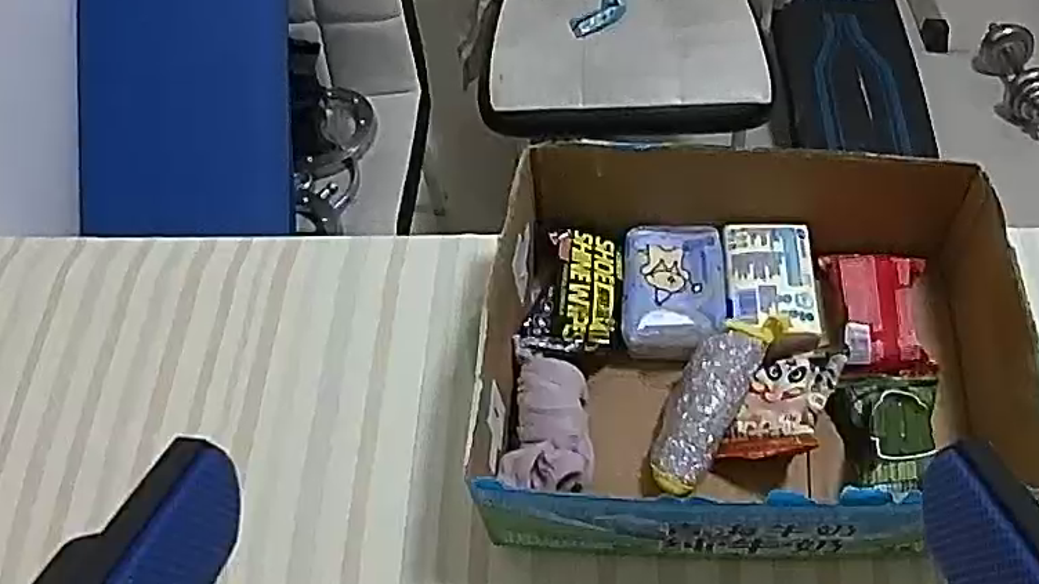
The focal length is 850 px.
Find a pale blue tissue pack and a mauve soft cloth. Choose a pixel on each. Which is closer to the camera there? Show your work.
Pale blue tissue pack: pixel (672, 292), depth ≈ 59.5 cm
Mauve soft cloth: pixel (551, 430), depth ≈ 51.3 cm
Depths: 51.3 < 59.5
Closer: mauve soft cloth
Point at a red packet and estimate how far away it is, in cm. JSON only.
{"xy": [876, 312], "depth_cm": 57.5}
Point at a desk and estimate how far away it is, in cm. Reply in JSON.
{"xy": [296, 367], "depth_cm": 60.0}
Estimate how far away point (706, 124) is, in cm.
122.3
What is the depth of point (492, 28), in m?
1.340
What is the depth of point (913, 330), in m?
0.561
